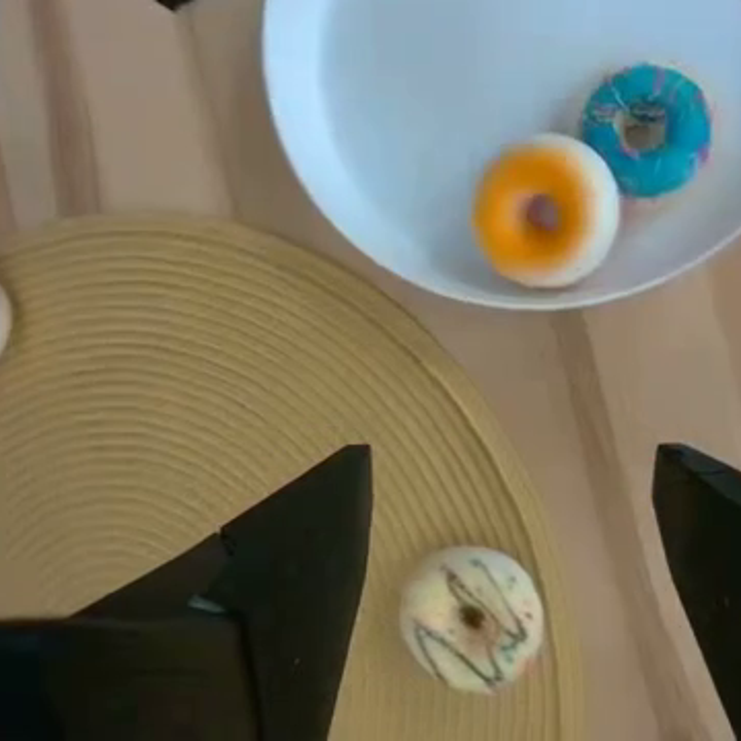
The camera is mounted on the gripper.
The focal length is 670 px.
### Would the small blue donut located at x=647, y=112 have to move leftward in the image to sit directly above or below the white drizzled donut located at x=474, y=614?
yes

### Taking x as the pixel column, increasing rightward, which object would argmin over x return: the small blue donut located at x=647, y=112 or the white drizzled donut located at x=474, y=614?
the white drizzled donut

